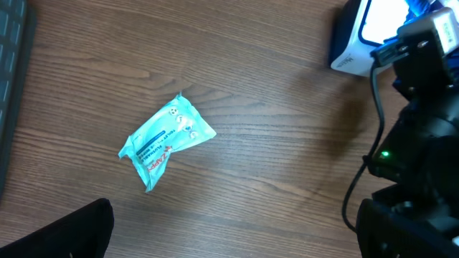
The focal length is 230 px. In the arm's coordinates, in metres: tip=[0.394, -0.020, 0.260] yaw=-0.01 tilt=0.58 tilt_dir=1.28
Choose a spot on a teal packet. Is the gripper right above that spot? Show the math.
Teal packet: pixel (166, 140)
Going straight down, the gripper lands at: (197, 168)
Offset right in the picture ≈ -0.045 m
Offset up in the picture ≈ 0.041 m
Picture right, in the arm's axes = (cos(yaw), sin(yaw)) = (cos(-0.01), sin(-0.01)) = (1.000, -0.010)
Picture up, in the arm's axes = (-sin(yaw), cos(yaw)) = (0.010, 1.000)
Move = offset right · picture right + offset up · picture up = -0.045 · (1.000, -0.010) + 0.041 · (0.010, 1.000) = (-0.045, 0.041) m
Goal = tip + move = (0.394, -0.020) + (-0.045, 0.041) = (0.349, 0.021) m
Distance to move = √((-0.045)² + 0.041²) = 0.061 m
Lined up (within 0.02 m)? 0.061 ≥ 0.02, so no
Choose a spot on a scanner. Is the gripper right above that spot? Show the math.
Scanner: pixel (355, 39)
Going straight down, the gripper lands at: (197, 168)
Offset right in the picture ≈ 0.224 m
Offset up in the picture ≈ 0.194 m
Picture right, in the arm's axes = (cos(yaw), sin(yaw)) = (cos(-0.01), sin(-0.01)) = (1.000, -0.010)
Picture up, in the arm's axes = (-sin(yaw), cos(yaw)) = (0.010, 1.000)
Move = offset right · picture right + offset up · picture up = 0.224 · (1.000, -0.010) + 0.194 · (0.010, 1.000) = (0.226, 0.192) m
Goal = tip + move = (0.394, -0.020) + (0.226, 0.192) = (0.620, 0.172) m
Distance to move = √(0.226² + 0.192²) = 0.297 m
Lined up (within 0.02 m)? 0.297 ≥ 0.02, so no
